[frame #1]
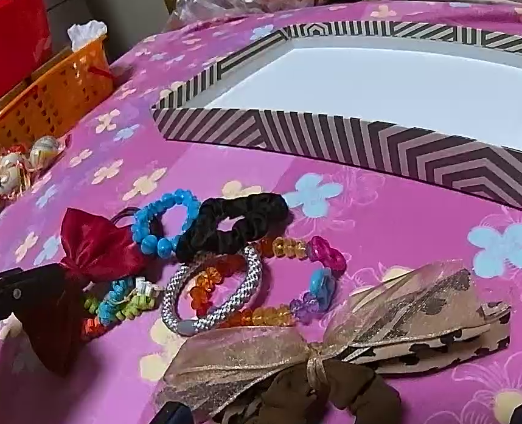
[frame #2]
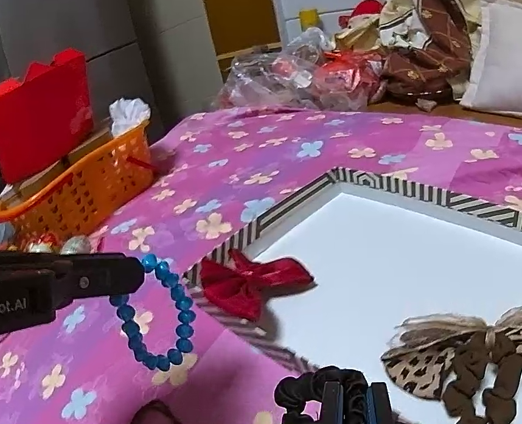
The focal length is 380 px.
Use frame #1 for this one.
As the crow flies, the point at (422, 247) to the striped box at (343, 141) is 0.09 metres.
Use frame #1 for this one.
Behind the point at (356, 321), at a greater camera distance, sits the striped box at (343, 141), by 0.11 metres.
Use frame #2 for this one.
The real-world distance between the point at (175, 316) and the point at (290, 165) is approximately 0.31 metres.
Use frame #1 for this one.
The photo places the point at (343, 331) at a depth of 0.12 metres.
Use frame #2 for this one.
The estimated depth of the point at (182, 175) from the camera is 0.67 metres.
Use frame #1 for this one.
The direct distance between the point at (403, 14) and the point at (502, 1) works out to 0.39 metres.
